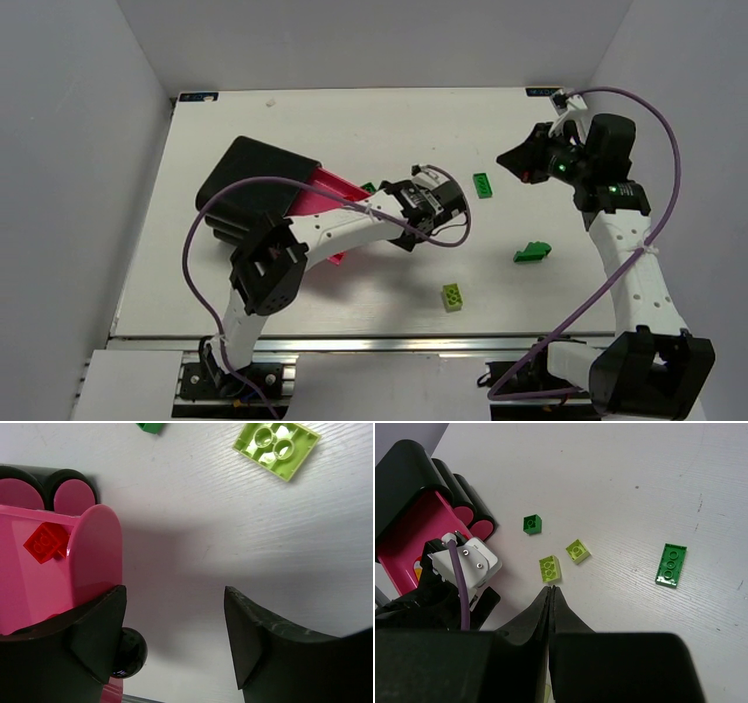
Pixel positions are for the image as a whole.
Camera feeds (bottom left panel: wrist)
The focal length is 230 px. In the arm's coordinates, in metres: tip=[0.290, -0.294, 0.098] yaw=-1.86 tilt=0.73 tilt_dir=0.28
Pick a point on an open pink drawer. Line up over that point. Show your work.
Open pink drawer: at (96, 554)
Where the gripper would land: (215, 560)
Offset right in the picture ≈ -0.023 m
Offset up in the picture ≈ 0.031 m
Picture right, in the arm's axes = (cos(yaw), sin(yaw)) = (cos(-1.86), sin(-1.86)) = (-0.285, -0.958)
Picture up, in the arm's axes = (-sin(yaw), cos(yaw)) = (0.958, -0.285)
Move = offset right × picture right + offset up × picture up = -0.023 × (-0.285, -0.958) + 0.031 × (0.958, -0.285) = (0.036, 0.013) m
New position = tip + move = (0.290, -0.294) + (0.036, 0.013) = (0.326, -0.281) m
Length of the move = √(0.036² + 0.013²) = 0.038 m
Already lined up (within 0.02 m)? 0.038 ≥ 0.02, so no
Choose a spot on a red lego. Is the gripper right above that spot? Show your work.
Red lego: at (44, 542)
Where the gripper would land: (215, 560)
Offset right in the picture ≈ -0.059 m
Offset up in the picture ≈ 0.035 m
Picture right, in the arm's axes = (cos(yaw), sin(yaw)) = (cos(-1.86), sin(-1.86)) = (-0.285, -0.958)
Picture up, in the arm's axes = (-sin(yaw), cos(yaw)) = (0.958, -0.285)
Move = offset right × picture right + offset up × picture up = -0.059 × (-0.285, -0.958) + 0.035 × (0.958, -0.285) = (0.050, 0.047) m
New position = tip + move = (0.290, -0.294) + (0.050, 0.047) = (0.340, -0.247) m
Length of the move = √(0.050² + 0.047²) = 0.069 m
Lined up (within 0.02 m)? 0.069 ≥ 0.02, so no
